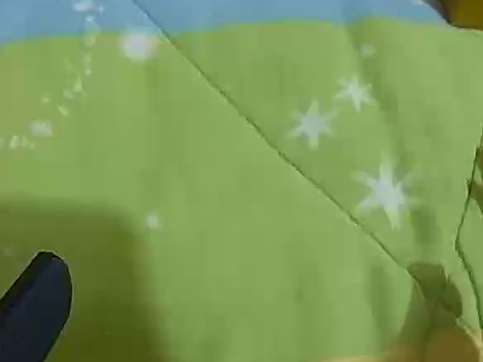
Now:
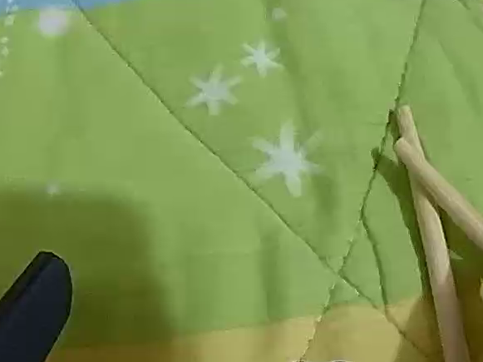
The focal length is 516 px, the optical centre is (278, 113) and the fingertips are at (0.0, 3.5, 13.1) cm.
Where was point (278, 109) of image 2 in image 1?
[375, 143]
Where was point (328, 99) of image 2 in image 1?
[423, 135]
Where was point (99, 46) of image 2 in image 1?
[189, 72]
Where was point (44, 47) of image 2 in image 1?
[131, 70]
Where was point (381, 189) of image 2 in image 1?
[473, 221]
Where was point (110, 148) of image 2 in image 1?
[210, 178]
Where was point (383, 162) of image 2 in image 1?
[474, 196]
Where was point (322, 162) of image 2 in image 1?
[419, 196]
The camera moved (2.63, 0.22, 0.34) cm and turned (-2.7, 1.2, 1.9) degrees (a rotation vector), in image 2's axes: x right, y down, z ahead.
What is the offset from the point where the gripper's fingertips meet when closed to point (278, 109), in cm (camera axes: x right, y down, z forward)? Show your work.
Match in image 1: (375, 143)
Lens distortion: small
Corrected for the turn = (375, 143) rotated by (2.7, -1.2, -1.9) degrees = (364, 116)
Disparity in x = 364 - 278 = 86 px
Pixels from centre = 364 - 278 = 86 px
Depth = (focal length * move right - pixels from centre * move ahead) / disparity = (516 * 2.63 - 86 * 0.34) / 86 = (1357.08 - 29.24) / 86 = 1327.84 / 86 = 15.4 cm
Right of the camera = (x - centre x) * depth / focal length = (278 - 278) * 15.4 / 516 = 0.0 cm
Down from the camera = (y - centre y) * depth / focal length = (109 - 113) * 15.4 / 516 = -0.1 cm
From the fingertips = (right, down, depth) - fingertips = (0.0, -0.1, 15.4) - (0.0, 3.5, 13.1) = (0.0, -3.6, 2.3) cm
Between the fingers? no
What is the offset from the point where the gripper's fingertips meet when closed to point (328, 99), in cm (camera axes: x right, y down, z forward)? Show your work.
Match in image 1: (423, 135)
Lens distortion: small
Corrected for the turn = (423, 135) rotated by (2.7, -1.2, -1.9) degrees = (412, 106)
Disparity in x = 412 - 328 = 84 px
Pixels from centre = 412 - 278 = 134 px
Depth = (focal length * move right - pixels from centre * move ahead) / disparity = (516 * 2.63 - 134 * 0.34) / 84 = (1357.08 - 45.56) / 84 = 1311.52 / 84 = 15.6 cm
Right of the camera = (x - centre x) * depth / focal length = (328 - 278) * 15.6 / 516 = 1.5 cm
Down from the camera = (y - centre y) * depth / focal length = (99 - 113) * 15.6 / 516 = -0.4 cm
From the fingertips = (right, down, depth) - fingertips = (1.5, -0.4, 15.6) - (0.0, 3.5, 13.1) = (1.5, -3.9, 2.5) cm
Between the fingers? no
